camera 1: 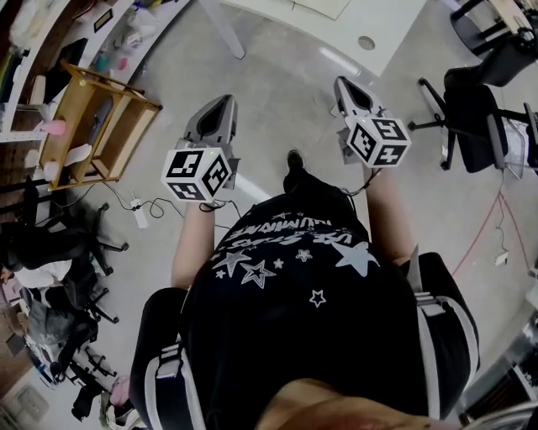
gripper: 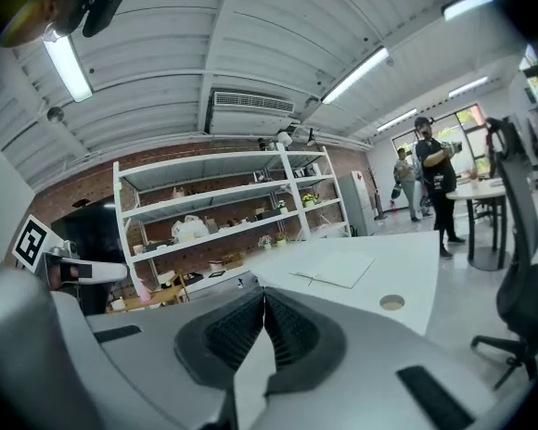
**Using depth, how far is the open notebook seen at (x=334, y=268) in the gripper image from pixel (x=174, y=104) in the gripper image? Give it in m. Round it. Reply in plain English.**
Approximately 2.5 m.

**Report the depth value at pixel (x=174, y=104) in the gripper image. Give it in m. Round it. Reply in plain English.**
It's about 1.4 m away.

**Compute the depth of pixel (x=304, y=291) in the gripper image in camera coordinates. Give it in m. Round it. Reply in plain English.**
Its depth is about 0.4 m.

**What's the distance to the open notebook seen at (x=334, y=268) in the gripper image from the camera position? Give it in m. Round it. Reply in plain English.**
0.5 m from the camera.

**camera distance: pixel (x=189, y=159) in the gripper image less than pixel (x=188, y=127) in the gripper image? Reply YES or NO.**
YES.

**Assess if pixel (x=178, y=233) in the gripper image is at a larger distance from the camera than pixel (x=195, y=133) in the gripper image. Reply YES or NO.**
NO.

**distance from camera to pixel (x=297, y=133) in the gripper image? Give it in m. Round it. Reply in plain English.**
It's roughly 2.7 m from the lens.

